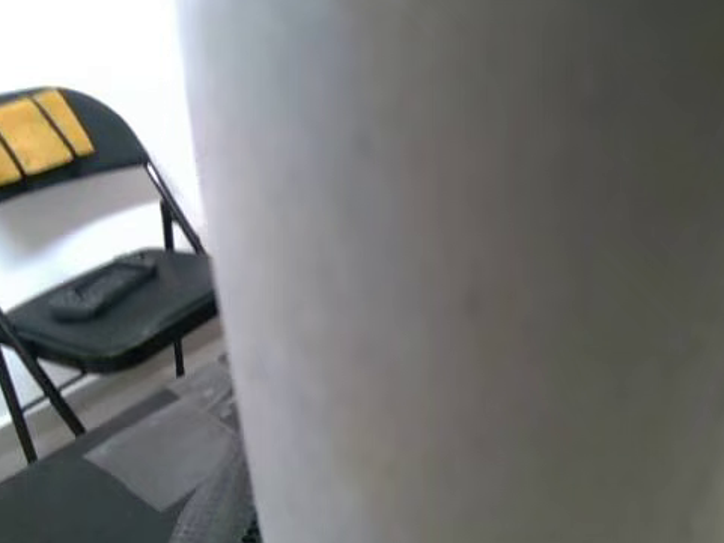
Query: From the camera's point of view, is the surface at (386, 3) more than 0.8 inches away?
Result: Yes.
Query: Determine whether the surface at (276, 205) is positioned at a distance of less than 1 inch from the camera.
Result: No.
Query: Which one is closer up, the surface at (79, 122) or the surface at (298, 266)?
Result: The surface at (298, 266).
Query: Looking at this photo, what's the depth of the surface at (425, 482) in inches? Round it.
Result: 2 inches.
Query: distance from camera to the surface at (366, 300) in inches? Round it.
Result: 2 inches.
